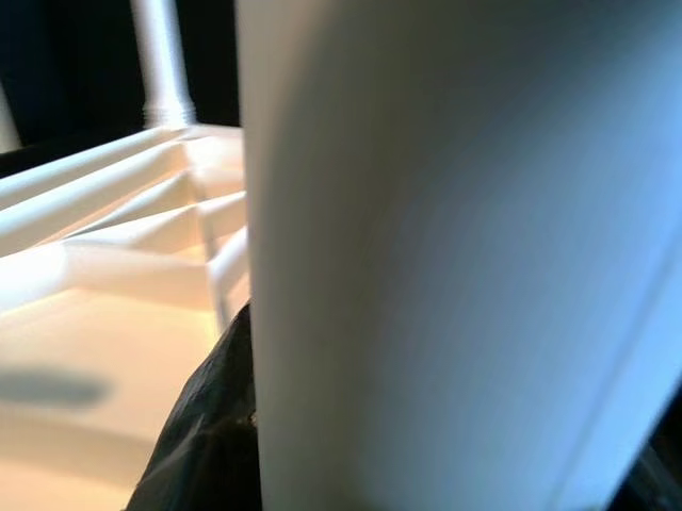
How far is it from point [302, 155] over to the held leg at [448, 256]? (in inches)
1.0in
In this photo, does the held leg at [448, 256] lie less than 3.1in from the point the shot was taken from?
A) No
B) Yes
B)
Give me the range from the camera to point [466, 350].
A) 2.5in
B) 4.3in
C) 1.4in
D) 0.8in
A)
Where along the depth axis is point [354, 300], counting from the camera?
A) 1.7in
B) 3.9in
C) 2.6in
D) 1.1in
C)
